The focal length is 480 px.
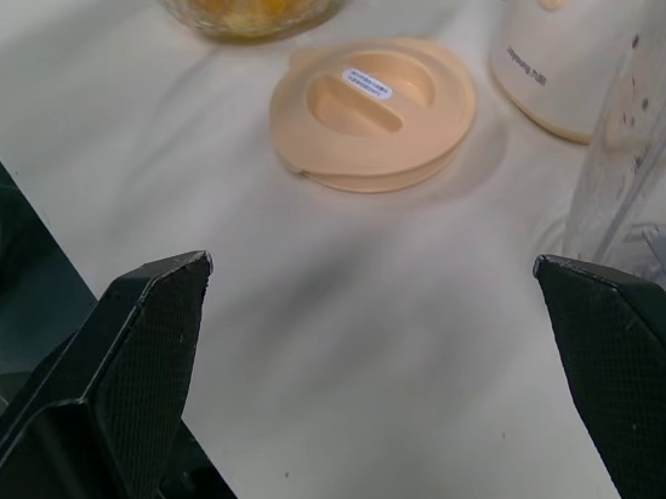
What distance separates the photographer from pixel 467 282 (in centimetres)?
24.8

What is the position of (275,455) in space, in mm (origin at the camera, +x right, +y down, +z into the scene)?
(-25, 90, 210)

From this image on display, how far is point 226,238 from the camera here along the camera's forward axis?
27.7 cm

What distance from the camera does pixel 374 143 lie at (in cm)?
28.8

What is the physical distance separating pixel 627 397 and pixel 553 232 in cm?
20.4

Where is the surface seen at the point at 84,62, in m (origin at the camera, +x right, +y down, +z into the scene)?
(-0.206, -0.155, 0.391)

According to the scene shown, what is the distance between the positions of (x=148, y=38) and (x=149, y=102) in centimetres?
8.8

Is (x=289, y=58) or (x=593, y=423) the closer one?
(x=593, y=423)

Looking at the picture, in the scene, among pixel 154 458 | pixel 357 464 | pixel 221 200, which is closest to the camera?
pixel 154 458

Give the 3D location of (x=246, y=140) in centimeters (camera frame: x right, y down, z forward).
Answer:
(-5.8, -7.4, 32.2)

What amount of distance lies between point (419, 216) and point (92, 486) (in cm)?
23.3

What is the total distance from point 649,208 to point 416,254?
0.13 meters

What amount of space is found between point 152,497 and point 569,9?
0.946ft

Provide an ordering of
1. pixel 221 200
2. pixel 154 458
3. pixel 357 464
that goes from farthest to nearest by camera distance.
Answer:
pixel 221 200, pixel 357 464, pixel 154 458

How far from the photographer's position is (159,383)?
74 mm

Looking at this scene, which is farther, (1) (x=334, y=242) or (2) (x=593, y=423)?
(1) (x=334, y=242)

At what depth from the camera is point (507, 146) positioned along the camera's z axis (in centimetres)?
29.8

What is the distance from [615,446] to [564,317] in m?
0.02

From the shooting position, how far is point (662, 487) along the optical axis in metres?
0.07

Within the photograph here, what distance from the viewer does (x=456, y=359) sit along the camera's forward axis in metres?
0.23

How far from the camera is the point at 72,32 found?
0.42 meters

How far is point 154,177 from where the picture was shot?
0.31 meters

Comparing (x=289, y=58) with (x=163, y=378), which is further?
(x=289, y=58)
